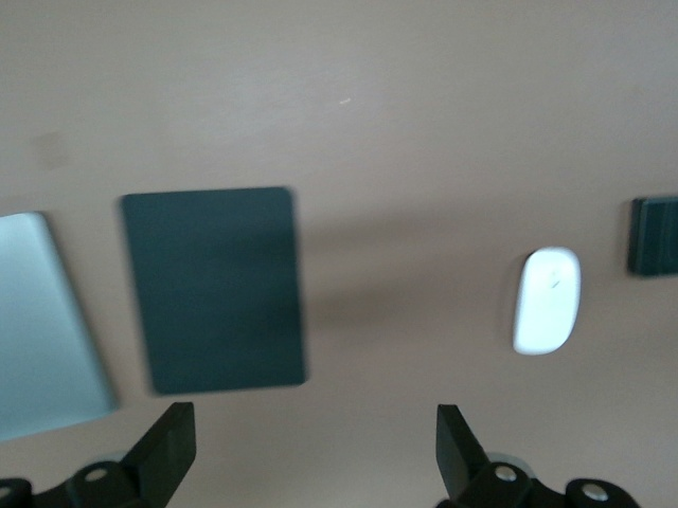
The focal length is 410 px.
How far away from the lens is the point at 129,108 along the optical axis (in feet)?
1.18

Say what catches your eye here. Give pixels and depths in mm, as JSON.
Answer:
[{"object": "phone", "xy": [654, 235], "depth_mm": 419}, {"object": "mouse", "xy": [549, 300], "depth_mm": 420}]

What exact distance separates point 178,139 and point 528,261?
35.7 cm

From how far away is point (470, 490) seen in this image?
0.322 ft

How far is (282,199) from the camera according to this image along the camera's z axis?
389 millimetres

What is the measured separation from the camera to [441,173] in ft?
1.30

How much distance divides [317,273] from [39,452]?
1.138ft

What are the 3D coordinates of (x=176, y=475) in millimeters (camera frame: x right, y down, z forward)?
(-55, 72, 136)

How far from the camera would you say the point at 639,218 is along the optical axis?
1.366 feet

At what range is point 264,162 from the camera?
0.38 metres

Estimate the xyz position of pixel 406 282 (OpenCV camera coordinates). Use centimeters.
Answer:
(6.5, 2.4, 41.9)

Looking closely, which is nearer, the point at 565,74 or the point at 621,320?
the point at 565,74

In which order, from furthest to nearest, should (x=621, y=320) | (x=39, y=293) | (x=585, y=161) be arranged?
(x=621, y=320)
(x=585, y=161)
(x=39, y=293)

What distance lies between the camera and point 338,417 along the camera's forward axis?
0.45 m

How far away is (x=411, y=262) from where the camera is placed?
0.41 meters

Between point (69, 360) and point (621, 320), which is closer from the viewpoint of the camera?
point (69, 360)

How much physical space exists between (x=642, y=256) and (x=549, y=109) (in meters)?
0.18

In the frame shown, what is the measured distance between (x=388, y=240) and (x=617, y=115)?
0.26 meters
